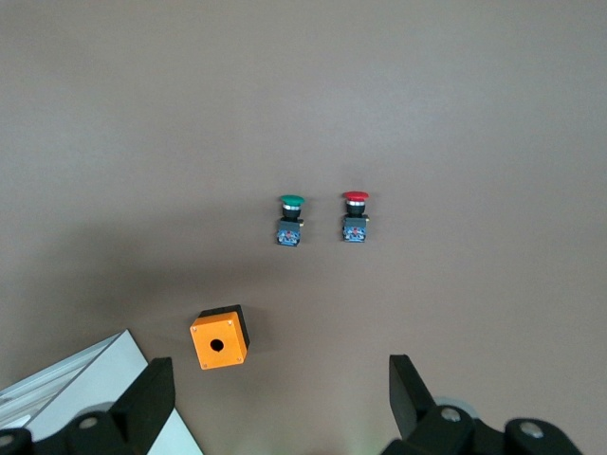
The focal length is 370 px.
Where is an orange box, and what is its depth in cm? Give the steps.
Position in the image: (220, 336)
Edge pixels: (214, 309), (225, 365)
Size in pixels = √((225 - 214)² + (365 - 309)²) = 57 px
Actual size ≈ 9.4 cm
Depth = focal length · actual size / size in pixels = 370 · 9.4 / 57 = 61.0 cm
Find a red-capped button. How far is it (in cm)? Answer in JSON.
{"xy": [357, 196], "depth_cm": 57.5}
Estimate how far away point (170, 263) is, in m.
0.631
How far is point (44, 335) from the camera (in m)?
0.663
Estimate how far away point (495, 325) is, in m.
0.637
